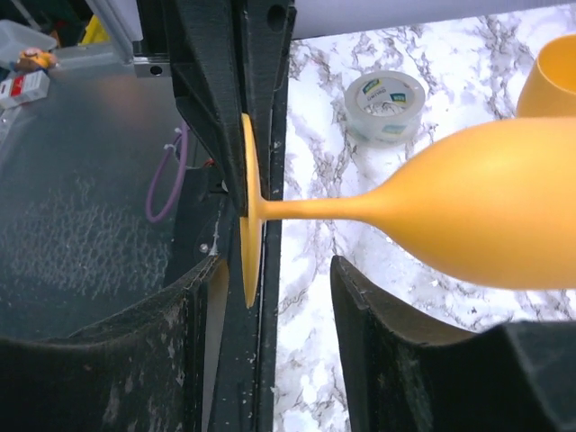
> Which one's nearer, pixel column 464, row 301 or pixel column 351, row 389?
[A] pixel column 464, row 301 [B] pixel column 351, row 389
[B] pixel column 351, row 389
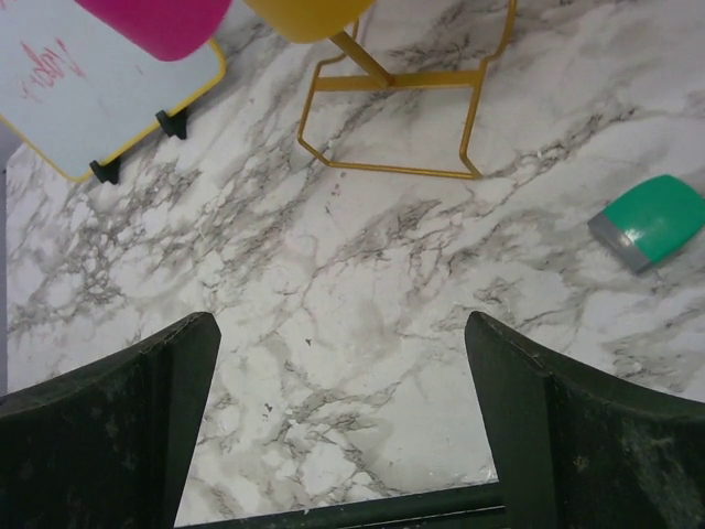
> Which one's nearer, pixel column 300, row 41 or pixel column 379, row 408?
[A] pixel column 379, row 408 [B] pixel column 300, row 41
[B] pixel column 300, row 41
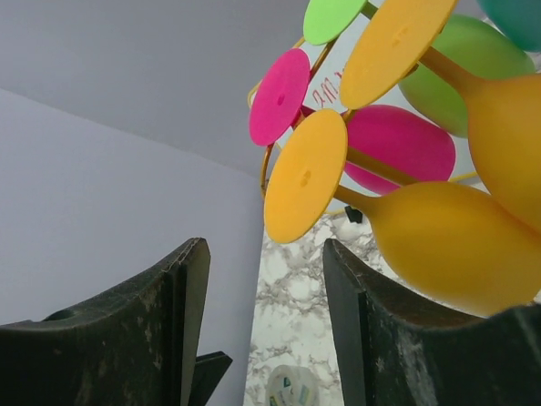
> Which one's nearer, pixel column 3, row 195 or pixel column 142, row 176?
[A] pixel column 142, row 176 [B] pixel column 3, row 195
[B] pixel column 3, row 195
